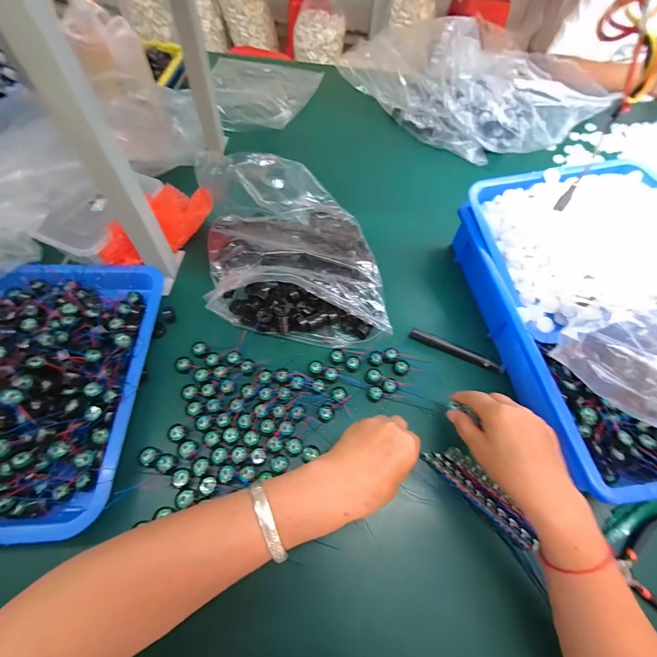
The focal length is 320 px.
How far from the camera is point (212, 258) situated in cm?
47.9

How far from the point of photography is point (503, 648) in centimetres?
31.3

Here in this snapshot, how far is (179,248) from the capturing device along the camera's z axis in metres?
0.51

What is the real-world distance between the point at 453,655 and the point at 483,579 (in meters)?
0.07

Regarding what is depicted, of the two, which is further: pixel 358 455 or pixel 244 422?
pixel 244 422

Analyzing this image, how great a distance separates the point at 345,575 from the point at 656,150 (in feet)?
3.69

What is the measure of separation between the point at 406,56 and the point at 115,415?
90.8cm

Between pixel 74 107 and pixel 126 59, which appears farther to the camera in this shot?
pixel 126 59

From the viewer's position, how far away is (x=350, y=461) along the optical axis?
27.6 cm

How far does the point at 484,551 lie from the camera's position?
0.35 m

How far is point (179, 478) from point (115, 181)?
0.33 m

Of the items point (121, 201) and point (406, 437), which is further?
point (121, 201)

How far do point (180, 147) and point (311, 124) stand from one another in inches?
17.23

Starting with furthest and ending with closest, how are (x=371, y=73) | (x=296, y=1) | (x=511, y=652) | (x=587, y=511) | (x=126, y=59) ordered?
(x=296, y=1)
(x=371, y=73)
(x=126, y=59)
(x=511, y=652)
(x=587, y=511)

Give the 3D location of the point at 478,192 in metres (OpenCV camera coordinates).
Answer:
(0.228, -0.206, 0.490)

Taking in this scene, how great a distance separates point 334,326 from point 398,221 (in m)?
0.67

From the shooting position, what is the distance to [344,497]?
0.26 meters

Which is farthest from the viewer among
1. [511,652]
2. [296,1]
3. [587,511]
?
[296,1]

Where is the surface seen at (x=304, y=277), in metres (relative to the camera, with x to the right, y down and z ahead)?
(-0.031, -0.065, 0.417)

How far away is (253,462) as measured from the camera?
365mm

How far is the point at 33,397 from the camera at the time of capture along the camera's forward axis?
0.34 m

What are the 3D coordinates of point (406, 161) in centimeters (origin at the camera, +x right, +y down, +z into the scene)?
(22.5, -47.9, 92.9)

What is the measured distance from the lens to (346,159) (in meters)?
0.97
